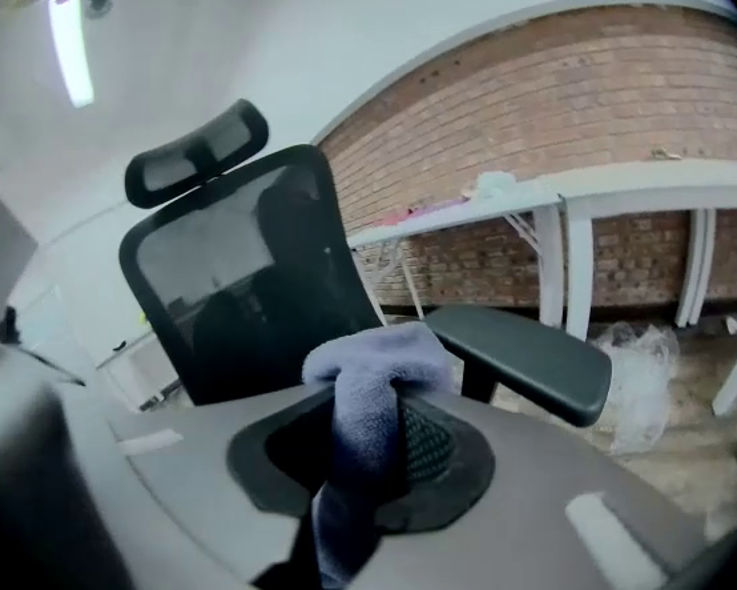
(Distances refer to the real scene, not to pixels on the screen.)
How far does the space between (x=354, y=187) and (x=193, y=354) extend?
1289 mm

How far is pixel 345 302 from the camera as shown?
384 millimetres

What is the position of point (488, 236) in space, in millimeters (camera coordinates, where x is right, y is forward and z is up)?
(617, 914, 293)

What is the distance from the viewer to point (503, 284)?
984 millimetres

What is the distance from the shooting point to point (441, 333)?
0.822 feet

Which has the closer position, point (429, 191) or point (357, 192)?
point (429, 191)

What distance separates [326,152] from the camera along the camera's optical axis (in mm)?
1220

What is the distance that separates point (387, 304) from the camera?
1.651 metres

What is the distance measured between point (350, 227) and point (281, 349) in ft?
4.139

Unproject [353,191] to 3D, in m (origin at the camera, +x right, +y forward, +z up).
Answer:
(-0.104, 1.270, 0.709)

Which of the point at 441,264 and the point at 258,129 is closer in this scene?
the point at 258,129

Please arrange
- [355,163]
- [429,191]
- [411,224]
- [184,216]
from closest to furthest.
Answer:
[184,216] < [411,224] < [429,191] < [355,163]

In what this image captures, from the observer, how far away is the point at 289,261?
359 mm

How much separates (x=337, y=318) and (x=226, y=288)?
0.219 metres

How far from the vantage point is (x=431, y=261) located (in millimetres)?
1196

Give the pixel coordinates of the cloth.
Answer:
(373, 377)

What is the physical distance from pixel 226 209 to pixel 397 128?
101.1cm

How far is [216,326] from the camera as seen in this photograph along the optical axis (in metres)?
0.327
